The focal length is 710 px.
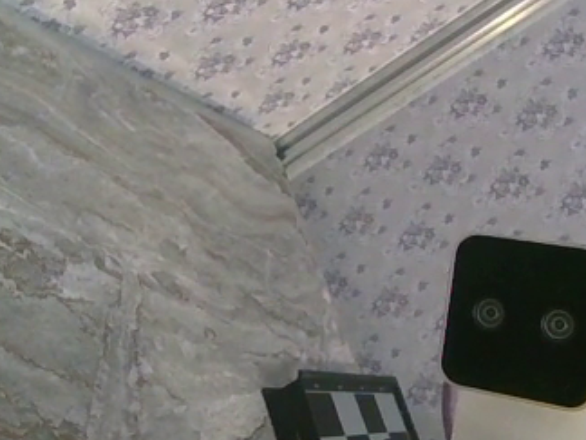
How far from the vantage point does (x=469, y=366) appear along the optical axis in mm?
179

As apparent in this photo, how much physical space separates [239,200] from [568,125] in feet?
1.230

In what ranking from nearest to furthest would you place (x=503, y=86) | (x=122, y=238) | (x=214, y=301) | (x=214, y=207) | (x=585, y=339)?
(x=585, y=339), (x=122, y=238), (x=214, y=301), (x=214, y=207), (x=503, y=86)

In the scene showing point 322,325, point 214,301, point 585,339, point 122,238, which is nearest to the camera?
point 585,339

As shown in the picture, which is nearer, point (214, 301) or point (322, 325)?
point (214, 301)

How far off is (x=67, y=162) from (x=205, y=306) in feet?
0.514

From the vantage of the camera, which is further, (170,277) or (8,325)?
(170,277)

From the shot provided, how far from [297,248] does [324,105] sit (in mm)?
217

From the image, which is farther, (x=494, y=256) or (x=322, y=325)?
(x=322, y=325)

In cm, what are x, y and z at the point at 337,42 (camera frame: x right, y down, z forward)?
(5.2, -20.2, 82.2)

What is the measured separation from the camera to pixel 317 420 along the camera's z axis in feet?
1.889

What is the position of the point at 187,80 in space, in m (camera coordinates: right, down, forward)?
(-0.111, -0.150, 0.798)

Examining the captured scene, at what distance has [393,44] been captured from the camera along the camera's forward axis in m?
0.858

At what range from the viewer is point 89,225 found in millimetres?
548

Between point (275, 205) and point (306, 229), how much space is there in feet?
0.180

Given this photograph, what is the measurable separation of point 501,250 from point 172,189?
51.3 cm

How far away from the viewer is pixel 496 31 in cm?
83.9

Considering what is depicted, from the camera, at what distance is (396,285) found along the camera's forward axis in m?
0.855

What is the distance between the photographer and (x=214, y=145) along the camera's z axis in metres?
0.773

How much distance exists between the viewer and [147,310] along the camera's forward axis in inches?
21.65

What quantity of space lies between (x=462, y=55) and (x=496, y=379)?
74.0 cm

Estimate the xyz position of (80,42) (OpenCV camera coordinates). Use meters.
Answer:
(-0.191, -0.161, 0.687)

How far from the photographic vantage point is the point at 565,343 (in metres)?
0.168
